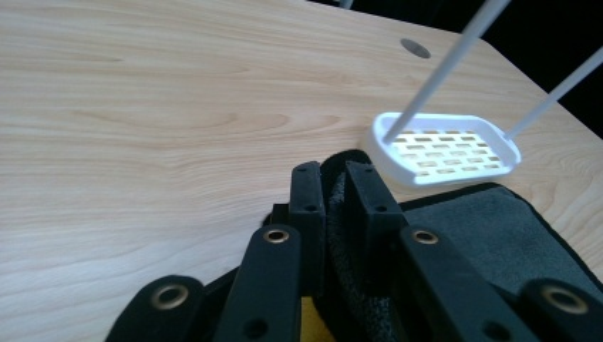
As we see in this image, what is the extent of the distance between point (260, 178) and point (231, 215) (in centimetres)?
3.5

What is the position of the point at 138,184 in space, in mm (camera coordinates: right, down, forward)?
(-90, 7, 170)

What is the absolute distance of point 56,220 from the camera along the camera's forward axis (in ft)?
0.476

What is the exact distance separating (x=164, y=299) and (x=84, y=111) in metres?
0.181

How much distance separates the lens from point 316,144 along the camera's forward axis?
24.0 cm

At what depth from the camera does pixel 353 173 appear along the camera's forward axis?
0.305 ft

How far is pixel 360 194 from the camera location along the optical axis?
82 millimetres

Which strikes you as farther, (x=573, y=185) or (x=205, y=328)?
(x=573, y=185)

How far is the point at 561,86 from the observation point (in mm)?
256

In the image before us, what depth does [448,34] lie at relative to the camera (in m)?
0.547

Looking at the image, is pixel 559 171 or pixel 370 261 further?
pixel 559 171

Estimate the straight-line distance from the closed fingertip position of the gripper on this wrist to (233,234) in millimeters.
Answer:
79

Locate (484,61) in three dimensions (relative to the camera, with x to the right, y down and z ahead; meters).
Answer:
(0.307, -0.184, 0.515)

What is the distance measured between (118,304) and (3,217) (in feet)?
0.220

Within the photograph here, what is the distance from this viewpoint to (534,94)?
0.495m

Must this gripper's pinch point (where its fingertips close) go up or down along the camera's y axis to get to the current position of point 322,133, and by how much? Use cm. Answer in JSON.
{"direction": "up", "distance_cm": 3.8}

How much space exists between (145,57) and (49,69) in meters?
0.062

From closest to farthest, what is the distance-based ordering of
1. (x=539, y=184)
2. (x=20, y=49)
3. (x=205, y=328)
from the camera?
1. (x=205, y=328)
2. (x=20, y=49)
3. (x=539, y=184)

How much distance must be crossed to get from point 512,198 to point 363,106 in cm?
15.2

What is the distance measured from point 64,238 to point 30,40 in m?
0.159

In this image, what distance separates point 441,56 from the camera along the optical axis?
1.518 feet

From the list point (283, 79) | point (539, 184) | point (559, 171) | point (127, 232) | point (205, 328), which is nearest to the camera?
point (205, 328)

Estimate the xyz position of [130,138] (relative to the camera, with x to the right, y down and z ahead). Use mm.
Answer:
(-105, -20, 187)

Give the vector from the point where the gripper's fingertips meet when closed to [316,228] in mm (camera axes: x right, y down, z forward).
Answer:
(-6, 7, -36)

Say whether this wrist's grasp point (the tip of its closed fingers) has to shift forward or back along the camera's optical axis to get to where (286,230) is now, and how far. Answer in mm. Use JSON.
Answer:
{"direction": "back", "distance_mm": 41}

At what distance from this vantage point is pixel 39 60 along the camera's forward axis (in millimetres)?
203

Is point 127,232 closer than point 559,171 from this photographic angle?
Yes
